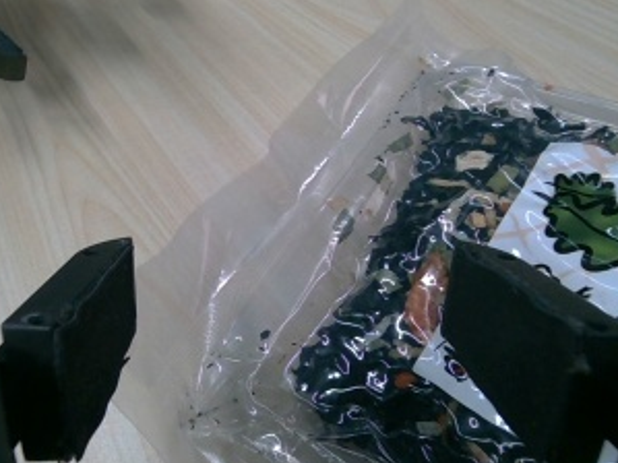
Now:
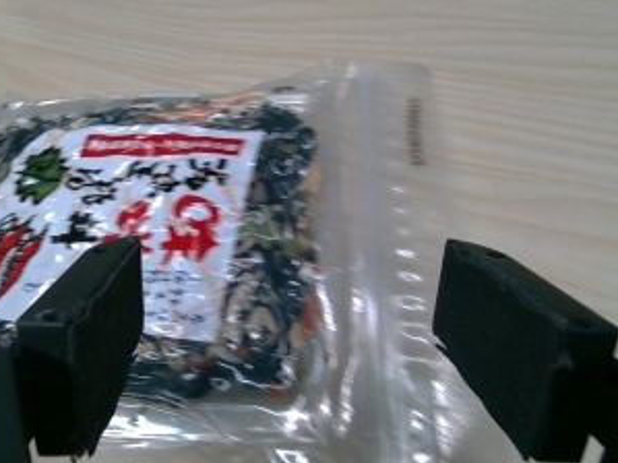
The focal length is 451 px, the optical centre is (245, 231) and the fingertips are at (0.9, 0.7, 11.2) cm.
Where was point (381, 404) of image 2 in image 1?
out of view
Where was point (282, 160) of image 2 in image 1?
out of view
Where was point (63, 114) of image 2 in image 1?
[599, 123]
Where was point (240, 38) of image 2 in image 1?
out of view
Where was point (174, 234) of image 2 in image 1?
out of view
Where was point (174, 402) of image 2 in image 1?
out of view
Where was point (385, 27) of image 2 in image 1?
out of view
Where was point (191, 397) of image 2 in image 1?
out of view
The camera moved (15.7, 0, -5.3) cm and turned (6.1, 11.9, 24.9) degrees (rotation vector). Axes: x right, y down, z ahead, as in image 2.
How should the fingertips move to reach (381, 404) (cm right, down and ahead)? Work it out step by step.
In image 1: out of view, so can't triangulate
Depth ~ 13.9 cm
Right of the camera = (x - centre x) * depth / focal length = (381 - 245) * 13.9 / 451 = 4.2 cm
Down from the camera = (y - centre y) * depth / focal length = (404 - 231) * 13.9 / 451 = 5.3 cm
Offset = (right, down, depth) - fingertips = (4.2, 5.3, 13.9) - (0.9, 0.7, 11.2) = (3.3, 4.6, 2.7) cm
Is that point where the fingertips would close? no
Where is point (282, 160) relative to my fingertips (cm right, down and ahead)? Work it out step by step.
In image 1: out of view, so can't triangulate
Depth ~ 18.8 cm
Right of the camera = (x - centre x) * depth / focal length = (282 - 245) * 18.8 / 451 = 1.5 cm
Down from the camera = (y - centre y) * depth / focal length = (160 - 231) * 18.8 / 451 = -3.0 cm
Offset = (right, down, depth) - fingertips = (1.5, -3.0, 18.8) - (0.9, 0.7, 11.2) = (0.6, -3.7, 7.6) cm
Is that point where the fingertips would close? no
